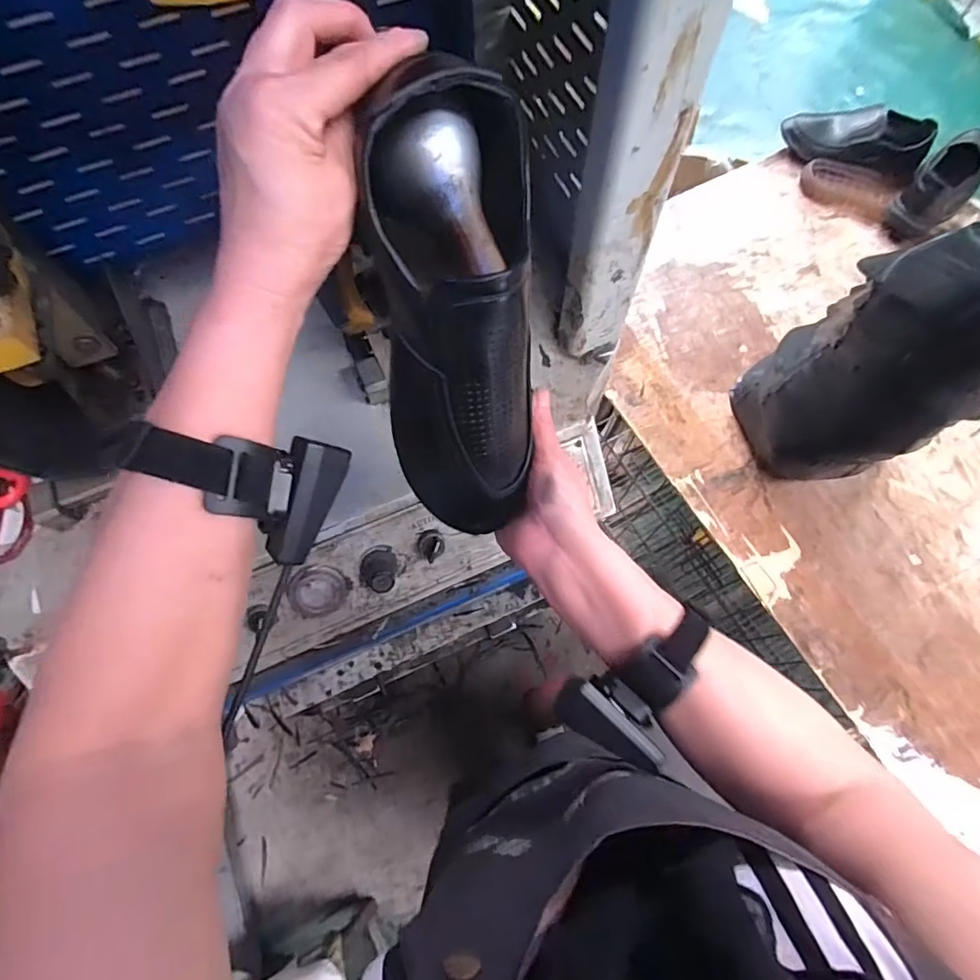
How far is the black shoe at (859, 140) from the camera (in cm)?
97.4
